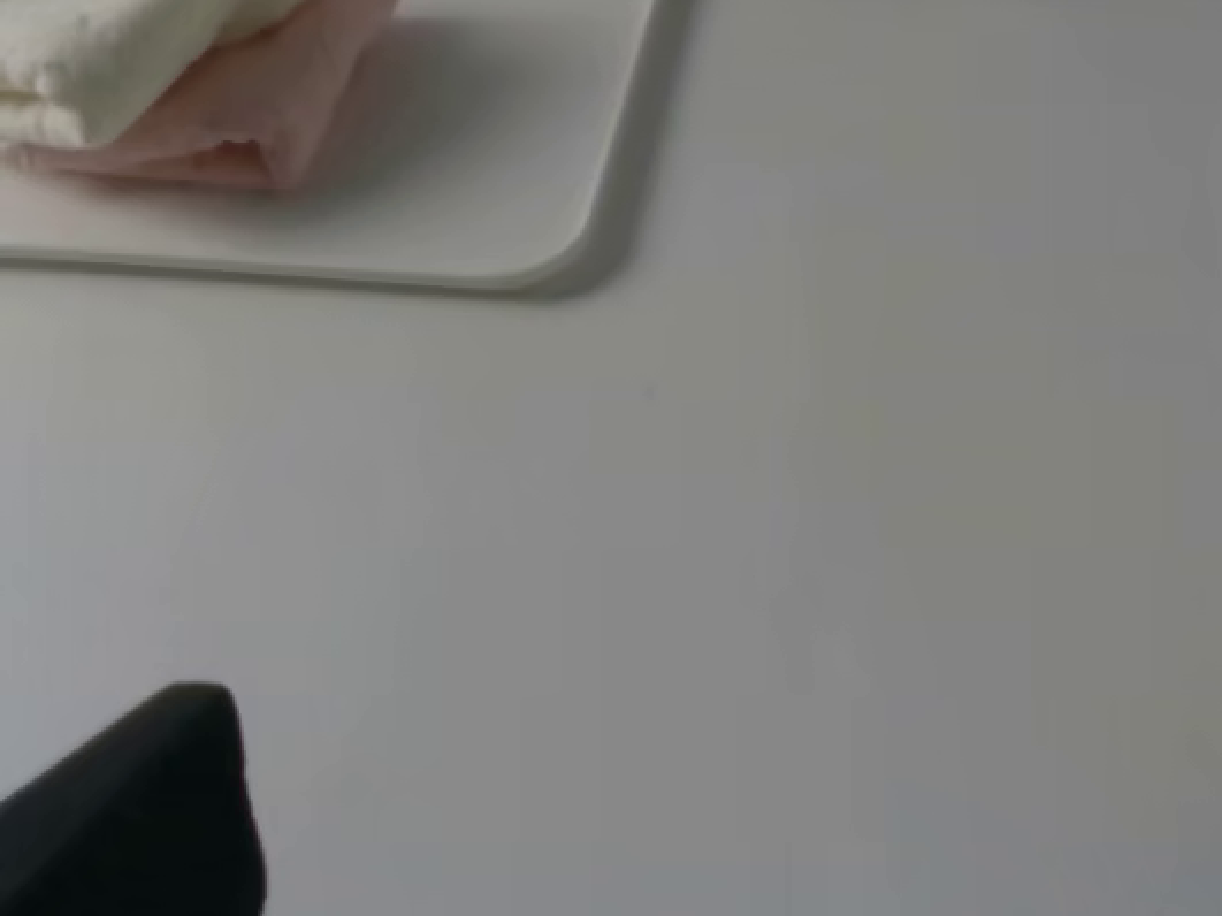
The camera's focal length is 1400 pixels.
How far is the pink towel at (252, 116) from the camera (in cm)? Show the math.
Actual size ≈ 6.2 cm
Edges: (208, 53), (300, 183)
Size in the image = √((300 - 208)² + (183 - 53)²) = 159 px
Distance from the camera = focal length · actual size / size in the image = 1400 · 6.2 / 159 = 54.6 cm
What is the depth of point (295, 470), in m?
0.472
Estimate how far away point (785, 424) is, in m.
0.482
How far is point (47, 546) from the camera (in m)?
0.453
